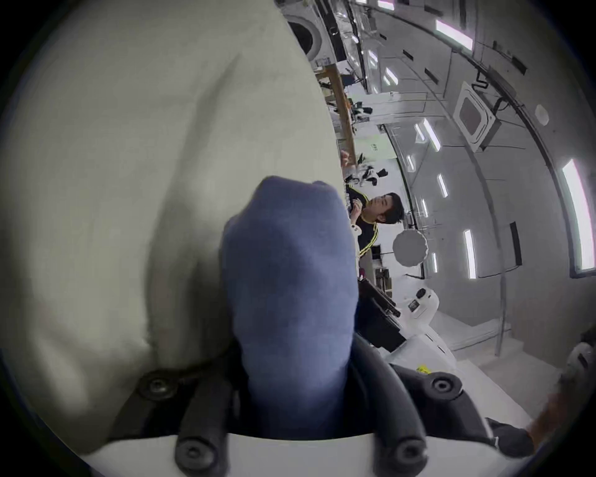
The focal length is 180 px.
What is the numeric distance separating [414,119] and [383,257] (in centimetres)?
666.3

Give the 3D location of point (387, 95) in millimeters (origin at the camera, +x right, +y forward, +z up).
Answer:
(3403, 4686, 5436)

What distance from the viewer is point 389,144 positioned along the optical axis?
4.573 metres

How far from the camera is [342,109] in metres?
1.394

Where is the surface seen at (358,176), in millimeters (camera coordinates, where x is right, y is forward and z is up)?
(1475, 4009, 1538)

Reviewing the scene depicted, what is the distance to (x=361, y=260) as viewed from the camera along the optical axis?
12.063 ft

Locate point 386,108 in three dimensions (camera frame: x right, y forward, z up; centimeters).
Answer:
(332.9, 495.9, 491.8)

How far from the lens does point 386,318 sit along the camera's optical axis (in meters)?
0.160

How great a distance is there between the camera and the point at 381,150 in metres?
4.586

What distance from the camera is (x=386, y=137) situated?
15.362ft

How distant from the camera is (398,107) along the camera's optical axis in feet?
15.784

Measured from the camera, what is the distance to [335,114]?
3773mm

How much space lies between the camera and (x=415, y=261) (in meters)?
3.224
